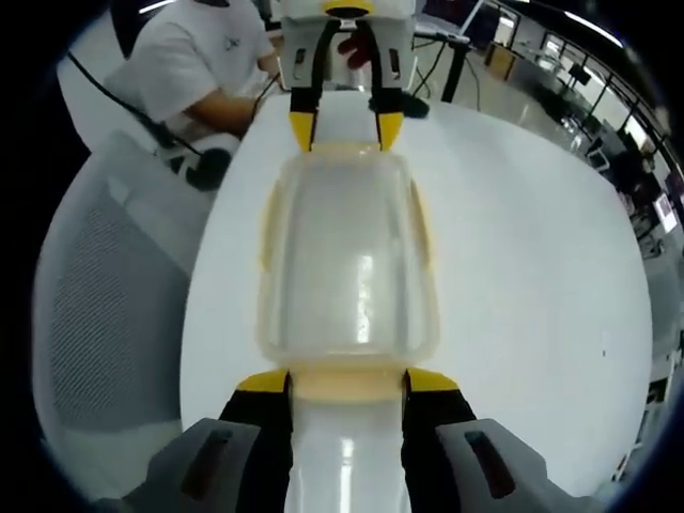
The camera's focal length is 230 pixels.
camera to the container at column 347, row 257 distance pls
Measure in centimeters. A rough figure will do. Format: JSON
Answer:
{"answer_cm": 18}
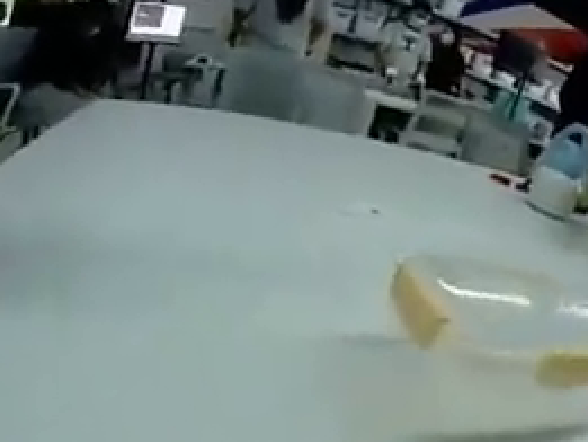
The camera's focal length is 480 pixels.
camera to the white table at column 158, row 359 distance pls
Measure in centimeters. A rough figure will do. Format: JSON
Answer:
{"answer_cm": 26}
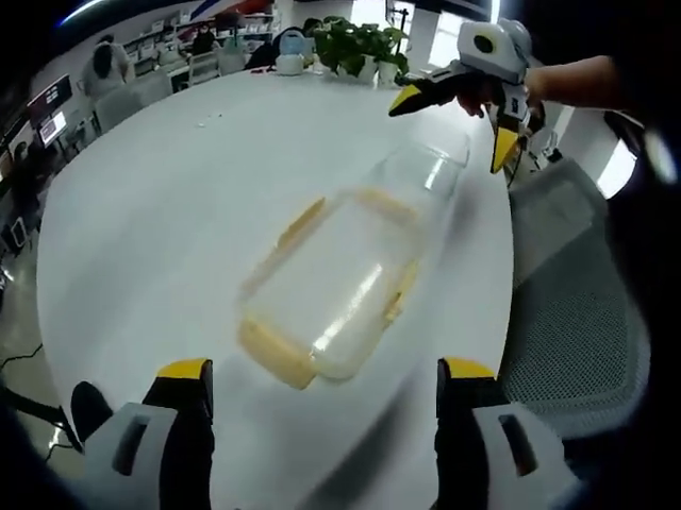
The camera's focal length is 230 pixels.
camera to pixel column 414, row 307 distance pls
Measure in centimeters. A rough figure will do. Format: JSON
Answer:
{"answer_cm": 18}
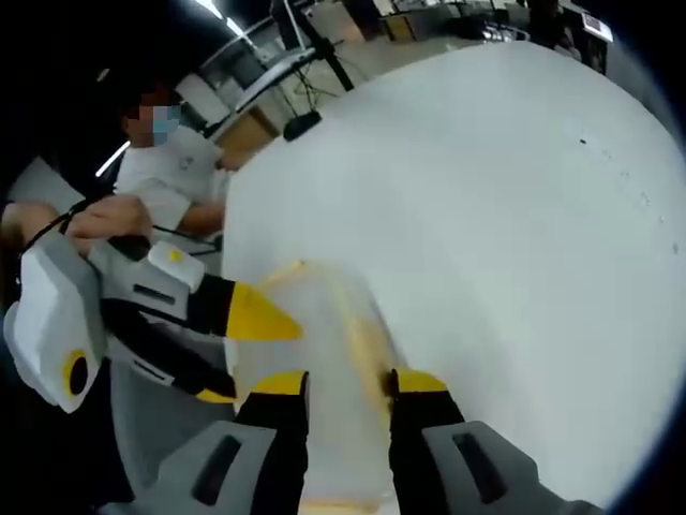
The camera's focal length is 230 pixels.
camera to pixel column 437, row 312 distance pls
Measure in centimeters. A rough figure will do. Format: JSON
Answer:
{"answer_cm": 17}
